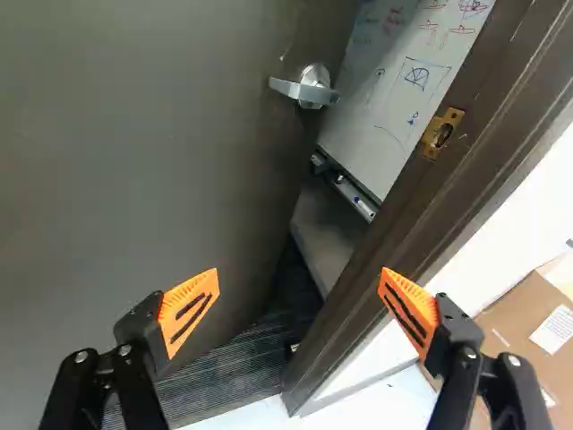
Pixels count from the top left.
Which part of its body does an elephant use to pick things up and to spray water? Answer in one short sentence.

An elephant uses its trunk.

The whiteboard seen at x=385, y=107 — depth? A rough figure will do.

0.80 m.

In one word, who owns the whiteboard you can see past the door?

Unknown

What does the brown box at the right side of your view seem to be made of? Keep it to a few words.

Brown cardboard

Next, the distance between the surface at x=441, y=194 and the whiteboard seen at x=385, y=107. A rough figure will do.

0.65 m.

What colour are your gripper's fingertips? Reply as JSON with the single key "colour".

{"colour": "orange"}

